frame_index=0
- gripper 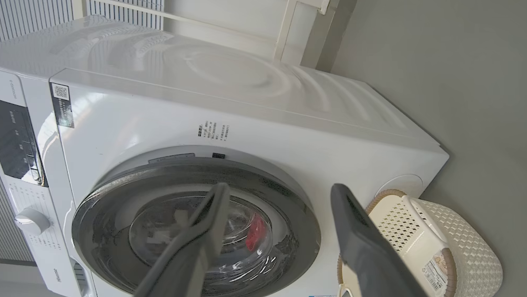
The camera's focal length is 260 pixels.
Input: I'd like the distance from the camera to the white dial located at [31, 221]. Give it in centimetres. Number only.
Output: 47.7
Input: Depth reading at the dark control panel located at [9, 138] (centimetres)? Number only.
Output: 41.1
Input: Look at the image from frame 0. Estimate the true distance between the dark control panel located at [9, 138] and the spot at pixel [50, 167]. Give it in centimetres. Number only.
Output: 7.0
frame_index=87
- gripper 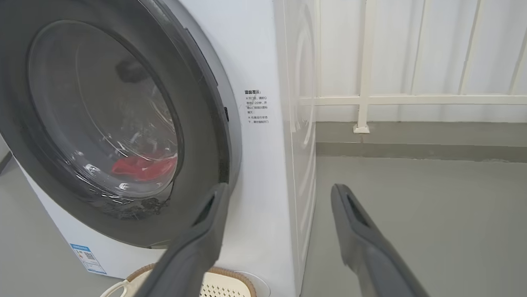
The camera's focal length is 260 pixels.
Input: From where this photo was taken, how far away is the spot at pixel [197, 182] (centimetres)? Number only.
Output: 40.0
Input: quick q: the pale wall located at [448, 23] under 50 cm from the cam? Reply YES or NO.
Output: NO
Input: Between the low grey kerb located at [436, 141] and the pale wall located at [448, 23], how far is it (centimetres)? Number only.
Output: 52.4
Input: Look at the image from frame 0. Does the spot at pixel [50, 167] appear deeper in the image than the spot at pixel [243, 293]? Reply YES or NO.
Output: NO
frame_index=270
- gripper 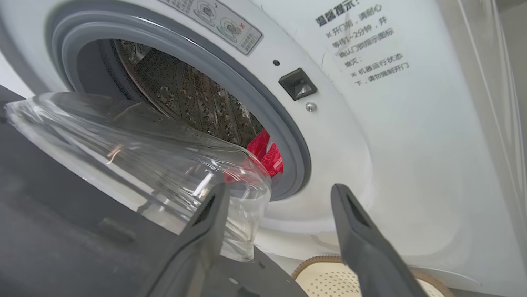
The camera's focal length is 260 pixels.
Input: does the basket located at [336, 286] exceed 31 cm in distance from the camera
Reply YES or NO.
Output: YES
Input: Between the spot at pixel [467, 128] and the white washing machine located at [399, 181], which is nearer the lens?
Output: spot at pixel [467, 128]
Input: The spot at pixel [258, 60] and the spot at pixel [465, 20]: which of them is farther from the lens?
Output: spot at pixel [258, 60]
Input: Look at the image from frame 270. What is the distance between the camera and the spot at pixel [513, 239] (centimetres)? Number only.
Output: 20.7
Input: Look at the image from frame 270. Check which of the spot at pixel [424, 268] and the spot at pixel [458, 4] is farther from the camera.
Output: spot at pixel [424, 268]
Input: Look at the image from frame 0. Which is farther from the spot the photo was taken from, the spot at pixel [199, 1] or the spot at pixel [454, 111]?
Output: spot at pixel [199, 1]
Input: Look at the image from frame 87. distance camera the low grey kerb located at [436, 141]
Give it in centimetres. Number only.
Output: 111.7
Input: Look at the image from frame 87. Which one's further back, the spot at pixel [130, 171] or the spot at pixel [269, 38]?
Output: spot at pixel [130, 171]
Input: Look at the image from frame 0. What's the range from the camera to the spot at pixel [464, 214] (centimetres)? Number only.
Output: 47.5
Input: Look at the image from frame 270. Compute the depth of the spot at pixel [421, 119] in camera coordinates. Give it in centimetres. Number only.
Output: 15.3
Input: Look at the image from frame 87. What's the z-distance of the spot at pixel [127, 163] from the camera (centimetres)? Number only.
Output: 56.4
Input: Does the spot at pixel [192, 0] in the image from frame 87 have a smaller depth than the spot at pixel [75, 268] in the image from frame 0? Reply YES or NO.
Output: YES
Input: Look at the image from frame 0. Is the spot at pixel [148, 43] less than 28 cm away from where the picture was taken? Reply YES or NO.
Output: NO
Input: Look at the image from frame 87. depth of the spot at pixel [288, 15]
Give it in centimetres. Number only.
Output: 36.3
